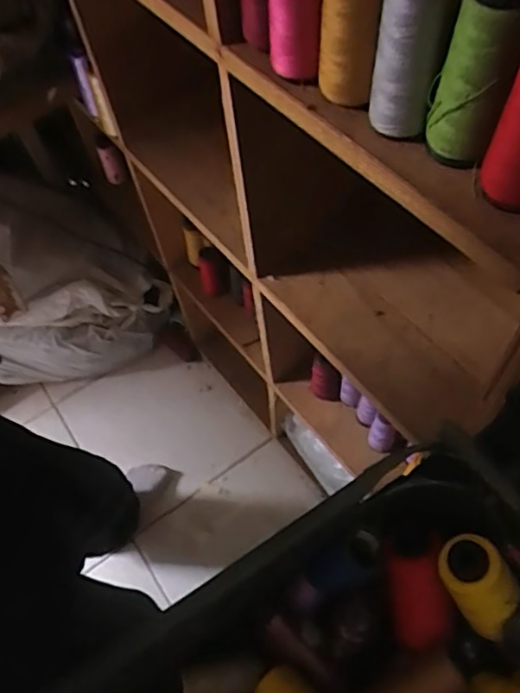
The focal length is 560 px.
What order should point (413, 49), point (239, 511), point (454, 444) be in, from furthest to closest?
point (239, 511) → point (454, 444) → point (413, 49)

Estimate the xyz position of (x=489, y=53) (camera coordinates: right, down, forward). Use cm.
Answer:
(12.6, -16.1, 30.4)

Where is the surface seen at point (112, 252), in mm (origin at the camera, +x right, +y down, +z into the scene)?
(-325, -209, 1263)

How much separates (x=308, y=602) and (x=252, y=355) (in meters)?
0.536

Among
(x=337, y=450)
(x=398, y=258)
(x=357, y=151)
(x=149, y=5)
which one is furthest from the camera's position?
(x=337, y=450)

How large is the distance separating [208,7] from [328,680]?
60.2 centimetres

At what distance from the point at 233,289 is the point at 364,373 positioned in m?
0.469

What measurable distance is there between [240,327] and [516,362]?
0.670m

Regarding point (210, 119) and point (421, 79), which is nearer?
point (421, 79)

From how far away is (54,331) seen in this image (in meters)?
1.265

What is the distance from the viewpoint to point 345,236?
681 mm

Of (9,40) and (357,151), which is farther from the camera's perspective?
(9,40)

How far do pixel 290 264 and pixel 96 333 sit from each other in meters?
0.693

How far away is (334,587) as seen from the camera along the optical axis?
22.28 inches

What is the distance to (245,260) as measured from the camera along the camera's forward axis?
74.3 centimetres

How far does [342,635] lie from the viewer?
0.543 m

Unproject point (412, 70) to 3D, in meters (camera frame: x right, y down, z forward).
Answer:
(0.095, -0.173, 0.348)

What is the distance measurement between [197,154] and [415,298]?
0.380m

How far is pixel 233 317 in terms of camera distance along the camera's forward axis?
3.505 feet

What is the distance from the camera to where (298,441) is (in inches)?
43.60

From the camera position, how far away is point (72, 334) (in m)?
1.282

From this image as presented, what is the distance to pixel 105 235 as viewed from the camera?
1.290 metres

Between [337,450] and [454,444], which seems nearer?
[454,444]
